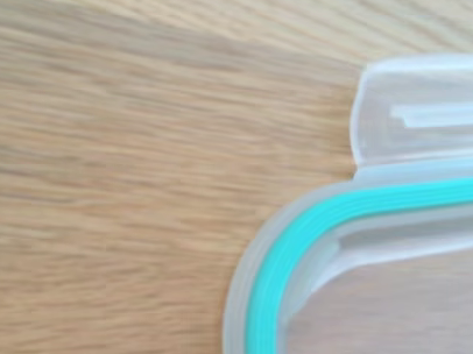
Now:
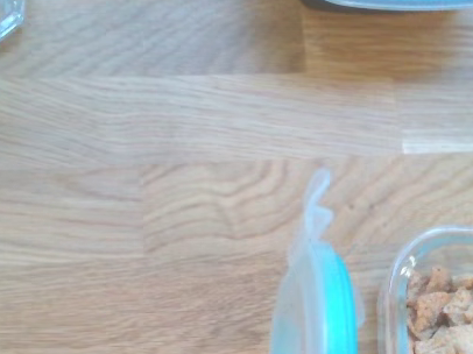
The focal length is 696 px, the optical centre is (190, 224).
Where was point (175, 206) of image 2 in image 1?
out of view
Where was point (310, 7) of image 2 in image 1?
out of view
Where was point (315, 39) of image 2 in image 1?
out of view
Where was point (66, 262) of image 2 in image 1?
out of view
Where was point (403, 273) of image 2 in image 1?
out of view
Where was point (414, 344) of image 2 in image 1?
out of view
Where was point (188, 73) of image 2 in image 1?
out of view
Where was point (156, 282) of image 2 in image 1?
out of view
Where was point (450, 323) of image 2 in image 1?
out of view
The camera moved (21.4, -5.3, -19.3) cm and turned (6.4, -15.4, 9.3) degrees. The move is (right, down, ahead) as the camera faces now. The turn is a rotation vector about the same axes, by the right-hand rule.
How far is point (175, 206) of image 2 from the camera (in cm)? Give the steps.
In image 1: out of view, so can't triangulate
Depth by eye ≈ 37.5 cm
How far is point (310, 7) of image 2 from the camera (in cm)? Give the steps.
In image 1: out of view, so can't triangulate
Depth by eye ≈ 41.2 cm
